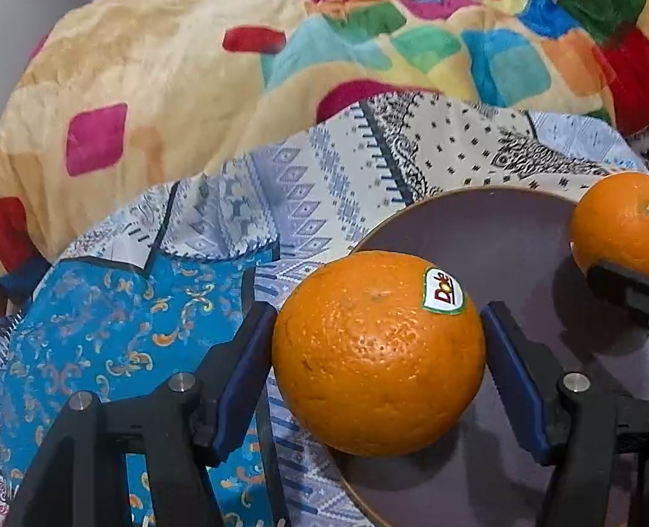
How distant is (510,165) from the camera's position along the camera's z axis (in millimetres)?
273

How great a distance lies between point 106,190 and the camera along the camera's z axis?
1.149 ft

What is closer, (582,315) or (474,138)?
(582,315)

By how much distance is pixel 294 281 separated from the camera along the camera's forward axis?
202mm

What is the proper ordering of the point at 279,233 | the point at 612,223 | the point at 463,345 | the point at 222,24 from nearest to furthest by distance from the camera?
1. the point at 463,345
2. the point at 612,223
3. the point at 279,233
4. the point at 222,24

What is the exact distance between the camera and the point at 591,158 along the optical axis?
36.0 cm

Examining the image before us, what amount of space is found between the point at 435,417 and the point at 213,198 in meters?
0.287

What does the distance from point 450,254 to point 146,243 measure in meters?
0.252

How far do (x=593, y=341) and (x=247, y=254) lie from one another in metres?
0.269

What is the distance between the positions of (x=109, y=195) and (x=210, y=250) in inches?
5.54

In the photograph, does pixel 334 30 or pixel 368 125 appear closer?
pixel 368 125

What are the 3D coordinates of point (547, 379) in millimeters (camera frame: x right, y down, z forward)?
(49, 28, 71)

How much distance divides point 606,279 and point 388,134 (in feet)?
0.703

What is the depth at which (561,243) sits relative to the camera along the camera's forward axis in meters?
0.179

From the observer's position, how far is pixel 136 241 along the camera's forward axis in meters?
0.298

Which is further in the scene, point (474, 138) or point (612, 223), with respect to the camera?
point (474, 138)

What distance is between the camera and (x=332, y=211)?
0.304 meters

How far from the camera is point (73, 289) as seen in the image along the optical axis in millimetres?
264

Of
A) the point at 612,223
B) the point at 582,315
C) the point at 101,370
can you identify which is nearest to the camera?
the point at 612,223

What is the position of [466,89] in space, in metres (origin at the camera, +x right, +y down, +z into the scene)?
(0.154, -0.191, 0.360)

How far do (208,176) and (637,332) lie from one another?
350 mm

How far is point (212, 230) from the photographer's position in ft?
1.090

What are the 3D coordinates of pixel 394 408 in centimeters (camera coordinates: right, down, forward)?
(1.6, 3.6, 8.6)
